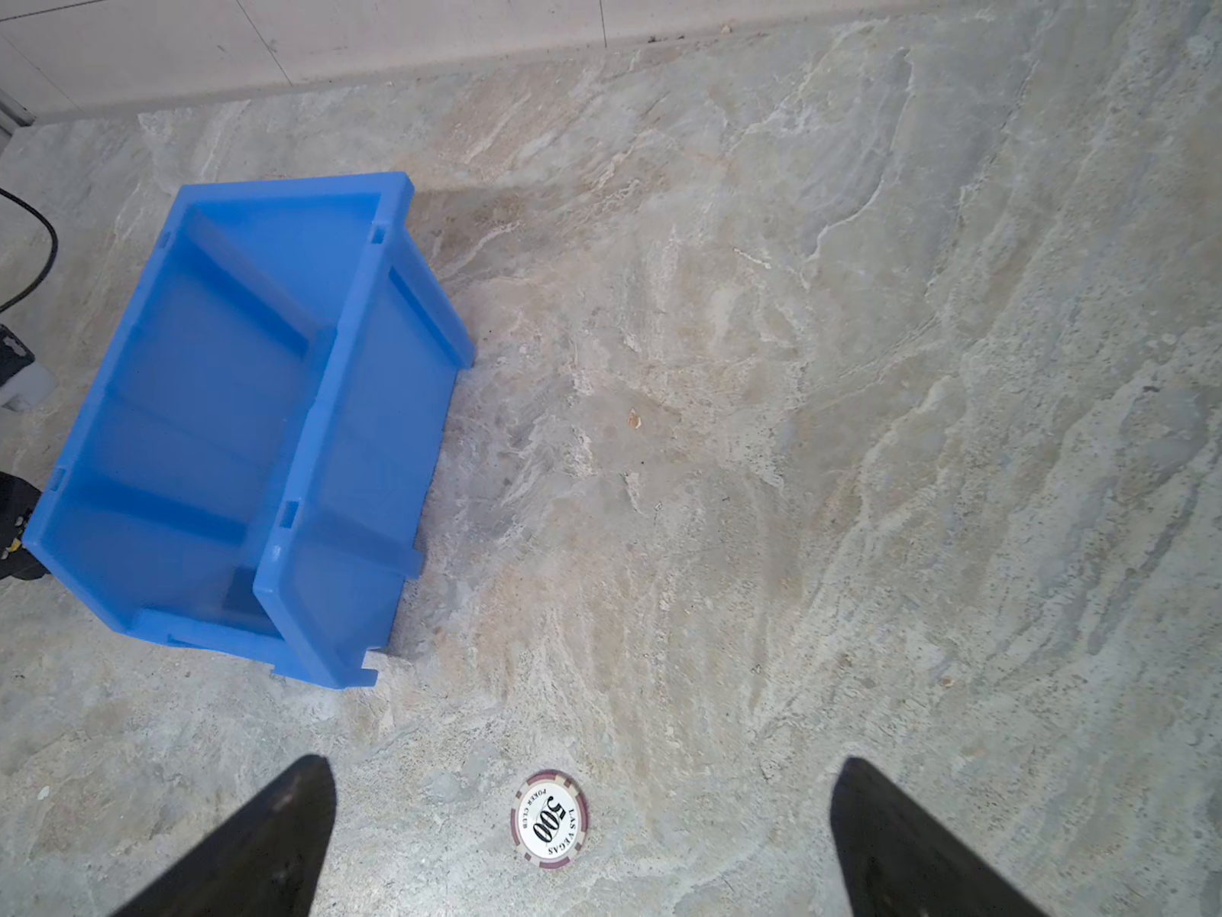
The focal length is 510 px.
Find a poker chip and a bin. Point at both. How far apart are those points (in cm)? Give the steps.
Poker chip: pixel (549, 813), depth: about 26.0 cm
Bin: pixel (224, 523), depth: about 34.1 cm
Difference across the image: about 25.6 cm
Depth difference = 34.1 - 26.0 = 8.1 cm
Straight-line distance = sqrt(difference across the image^2 + depth difference^2) = sqrt(25.6^2 + 8.1^2) = 26.9 cm
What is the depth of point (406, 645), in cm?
30.7
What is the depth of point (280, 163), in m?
0.486
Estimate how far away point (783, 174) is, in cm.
35.1
